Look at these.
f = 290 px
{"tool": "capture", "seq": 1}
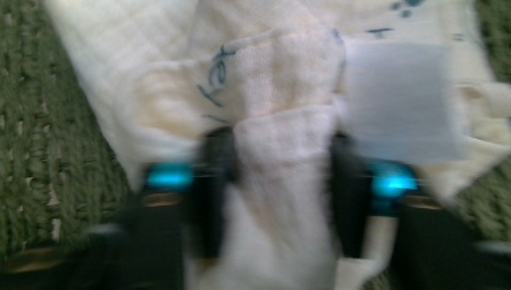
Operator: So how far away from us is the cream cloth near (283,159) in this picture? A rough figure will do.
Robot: Roughly 9 centimetres from the viewpoint.
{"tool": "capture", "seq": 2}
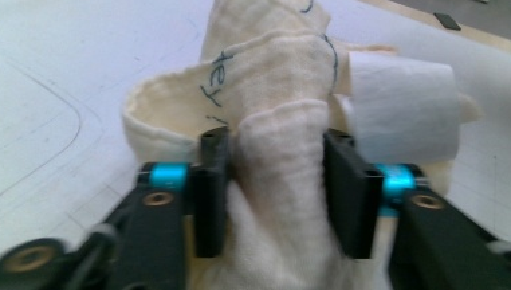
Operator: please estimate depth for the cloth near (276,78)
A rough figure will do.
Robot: Close to 12 centimetres.
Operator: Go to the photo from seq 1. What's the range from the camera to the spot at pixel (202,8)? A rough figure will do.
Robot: The camera is 10 centimetres from the spot at pixel (202,8).
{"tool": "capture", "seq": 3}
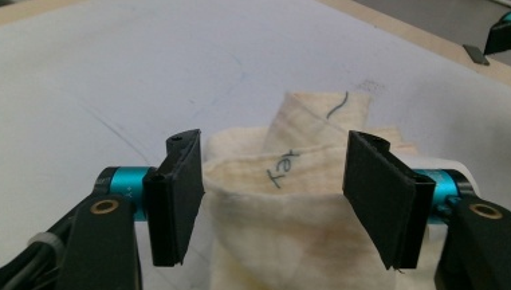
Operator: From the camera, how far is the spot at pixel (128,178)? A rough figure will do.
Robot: Roughly 8 centimetres from the viewpoint.
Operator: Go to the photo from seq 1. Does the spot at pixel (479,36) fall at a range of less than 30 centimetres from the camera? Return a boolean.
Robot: True
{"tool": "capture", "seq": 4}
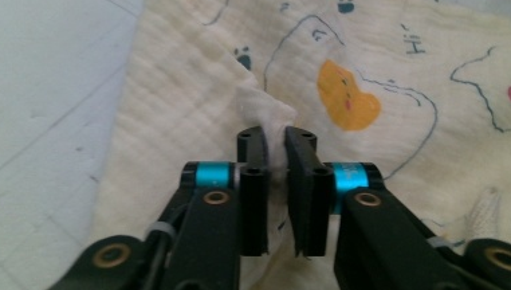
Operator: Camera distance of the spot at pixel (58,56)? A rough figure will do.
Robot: The camera is 15 centimetres from the spot at pixel (58,56).
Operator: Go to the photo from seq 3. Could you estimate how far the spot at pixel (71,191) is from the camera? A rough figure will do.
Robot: About 17 centimetres from the camera.
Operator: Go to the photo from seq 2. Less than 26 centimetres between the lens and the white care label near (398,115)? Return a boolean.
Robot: True
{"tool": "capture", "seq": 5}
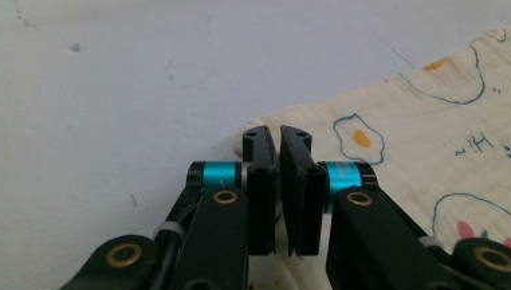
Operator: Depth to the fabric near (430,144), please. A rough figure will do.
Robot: It's 16 centimetres away.
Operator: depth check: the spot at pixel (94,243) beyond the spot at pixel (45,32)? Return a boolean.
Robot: False
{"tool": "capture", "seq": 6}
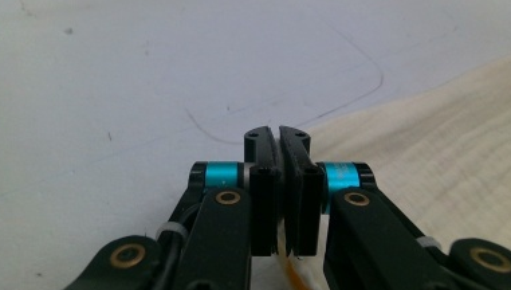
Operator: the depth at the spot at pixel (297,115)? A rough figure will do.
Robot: Maybe 17 centimetres.
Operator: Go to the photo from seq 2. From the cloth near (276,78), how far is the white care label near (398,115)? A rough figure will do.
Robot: roughly 5 centimetres
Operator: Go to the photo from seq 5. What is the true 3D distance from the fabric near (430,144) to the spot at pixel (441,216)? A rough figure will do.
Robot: 4 centimetres or so.
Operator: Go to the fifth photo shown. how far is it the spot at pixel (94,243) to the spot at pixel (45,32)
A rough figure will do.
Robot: That's roughly 14 centimetres.
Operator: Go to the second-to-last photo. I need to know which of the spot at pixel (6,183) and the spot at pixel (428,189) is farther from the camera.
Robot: The spot at pixel (428,189) is the more distant one.
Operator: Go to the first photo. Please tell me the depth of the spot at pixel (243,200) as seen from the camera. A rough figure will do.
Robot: Looks like 9 centimetres.
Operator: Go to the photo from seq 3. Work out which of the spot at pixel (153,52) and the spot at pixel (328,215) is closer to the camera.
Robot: The spot at pixel (328,215) is nearer the lens.
